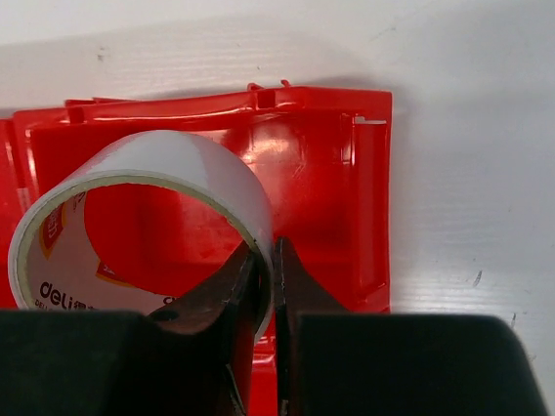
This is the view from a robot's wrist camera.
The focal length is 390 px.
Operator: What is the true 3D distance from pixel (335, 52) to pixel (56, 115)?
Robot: approx. 5.9 inches
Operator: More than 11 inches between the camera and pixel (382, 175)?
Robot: no
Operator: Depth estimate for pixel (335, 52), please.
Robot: approx. 8.6 inches
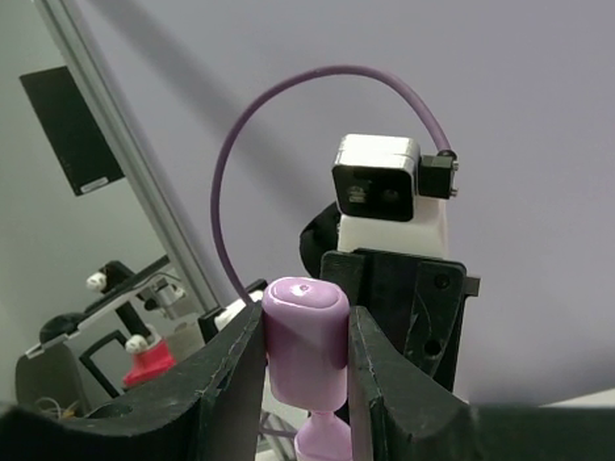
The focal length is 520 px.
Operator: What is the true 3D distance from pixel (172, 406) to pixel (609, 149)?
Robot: approx. 27.4 inches
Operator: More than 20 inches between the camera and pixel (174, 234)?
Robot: yes
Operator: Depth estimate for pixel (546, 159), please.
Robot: approx. 25.5 inches
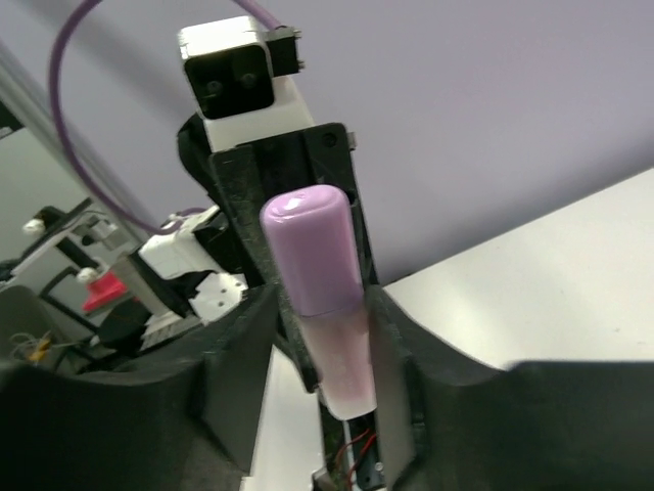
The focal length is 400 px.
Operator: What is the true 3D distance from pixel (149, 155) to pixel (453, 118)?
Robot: approx. 19.3 inches
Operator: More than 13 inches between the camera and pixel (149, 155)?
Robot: yes
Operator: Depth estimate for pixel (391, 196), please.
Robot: approx. 28.0 inches
